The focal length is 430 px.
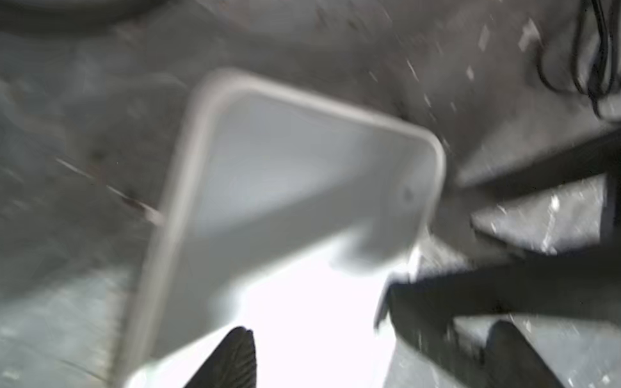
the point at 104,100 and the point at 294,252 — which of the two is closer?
the point at 104,100

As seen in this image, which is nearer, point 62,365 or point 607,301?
point 607,301

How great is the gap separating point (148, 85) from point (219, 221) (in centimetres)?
4.0

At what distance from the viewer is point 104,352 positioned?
13.1 cm

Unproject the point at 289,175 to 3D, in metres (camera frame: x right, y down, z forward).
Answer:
(-0.005, -0.006, 0.131)

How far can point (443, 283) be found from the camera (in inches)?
4.08

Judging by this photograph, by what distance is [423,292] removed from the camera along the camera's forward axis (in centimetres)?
10.8

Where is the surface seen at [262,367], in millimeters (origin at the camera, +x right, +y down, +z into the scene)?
(-13, 48, 148)

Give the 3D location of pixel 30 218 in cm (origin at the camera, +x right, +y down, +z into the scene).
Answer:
(-6.4, 0.4, 11.3)

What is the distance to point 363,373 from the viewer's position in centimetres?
16.4

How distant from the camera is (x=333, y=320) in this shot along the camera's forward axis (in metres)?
0.152

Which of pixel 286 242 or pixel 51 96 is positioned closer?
pixel 51 96

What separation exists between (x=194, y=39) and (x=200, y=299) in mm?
68

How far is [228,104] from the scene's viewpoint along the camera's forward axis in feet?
0.389

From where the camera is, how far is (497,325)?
0.093m

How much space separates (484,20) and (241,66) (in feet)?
0.283

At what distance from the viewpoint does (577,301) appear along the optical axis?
8.3 centimetres

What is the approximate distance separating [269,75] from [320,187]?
0.036 m

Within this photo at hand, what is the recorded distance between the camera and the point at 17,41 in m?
0.100

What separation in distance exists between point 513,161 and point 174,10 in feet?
0.430

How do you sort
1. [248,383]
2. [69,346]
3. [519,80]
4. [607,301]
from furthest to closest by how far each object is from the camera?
1. [519,80]
2. [69,346]
3. [248,383]
4. [607,301]

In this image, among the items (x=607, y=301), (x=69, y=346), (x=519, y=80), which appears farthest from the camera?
(x=519, y=80)
